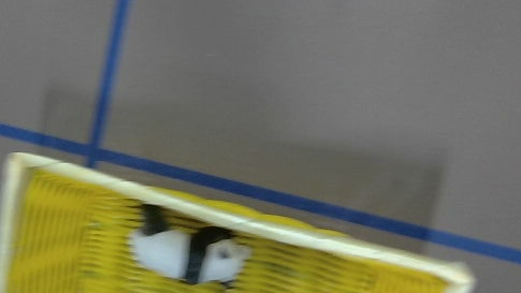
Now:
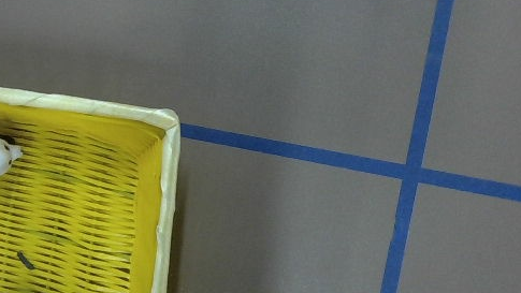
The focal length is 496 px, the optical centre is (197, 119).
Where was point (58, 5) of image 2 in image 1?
[281, 98]
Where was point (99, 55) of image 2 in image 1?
[322, 153]
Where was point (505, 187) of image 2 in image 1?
out of view
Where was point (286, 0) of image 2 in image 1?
out of view
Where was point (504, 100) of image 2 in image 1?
out of view
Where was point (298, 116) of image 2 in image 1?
out of view
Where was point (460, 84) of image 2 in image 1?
out of view
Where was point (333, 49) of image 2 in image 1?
out of view
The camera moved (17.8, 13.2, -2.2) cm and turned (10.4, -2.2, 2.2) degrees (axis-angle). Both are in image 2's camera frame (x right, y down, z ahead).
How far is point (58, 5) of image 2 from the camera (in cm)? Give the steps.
In image 1: (281, 98)
Lens distortion: small
Without the rotation = (281, 98) rotated by (-10.4, 2.2, -2.2) degrees = (302, 185)
Parallax in x = 302 − 58 = 244 px
Pixels from centre = 302 − 197 = 105 px
Depth = (focal length × move right − pixels from centre × move ahead) / parallax = (496 × 17.8 − 105 × (-2.2)) / 244 = (8828.8 − (-231)) / 244 = 9059.8 / 244 = 37.1 cm
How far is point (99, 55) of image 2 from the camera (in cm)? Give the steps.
In image 1: (322, 153)
Lens distortion: small
Without the rotation = (322, 153) rotated by (-10.4, 2.2, -2.2) degrees = (349, 241)
Parallax in x = 349 − 99 = 250 px
Pixels from centre = 349 − 197 = 152 px
Depth = (focal length × move right − pixels from centre × move ahead) / parallax = (496 × 17.8 − 152 × (-2.2)) / 250 = (8828.8 − (-334.4)) / 250 = 9163.2 / 250 = 36.7 cm
